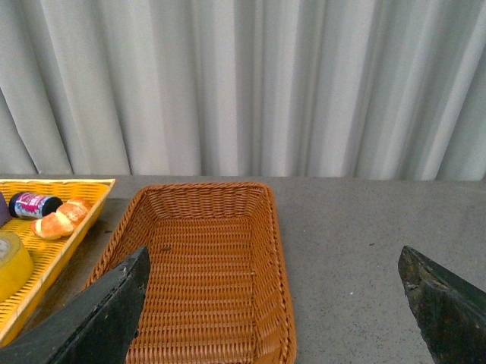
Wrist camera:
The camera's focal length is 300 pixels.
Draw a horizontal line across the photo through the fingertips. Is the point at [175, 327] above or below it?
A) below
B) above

A

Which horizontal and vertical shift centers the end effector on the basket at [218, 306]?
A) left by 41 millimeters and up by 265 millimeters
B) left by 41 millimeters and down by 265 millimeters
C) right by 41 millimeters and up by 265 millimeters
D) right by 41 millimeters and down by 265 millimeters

B

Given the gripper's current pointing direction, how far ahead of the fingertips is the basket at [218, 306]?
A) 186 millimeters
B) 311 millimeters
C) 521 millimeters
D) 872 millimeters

A

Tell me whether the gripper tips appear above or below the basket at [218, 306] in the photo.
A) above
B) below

A

